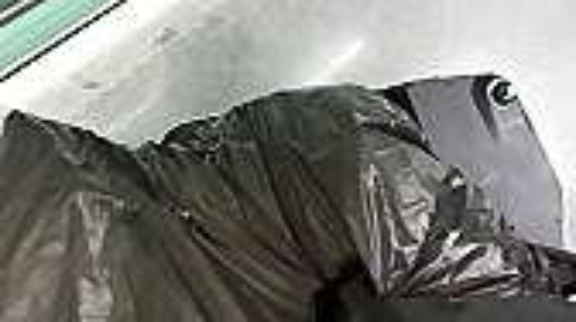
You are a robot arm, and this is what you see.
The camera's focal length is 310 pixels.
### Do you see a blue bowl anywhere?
No

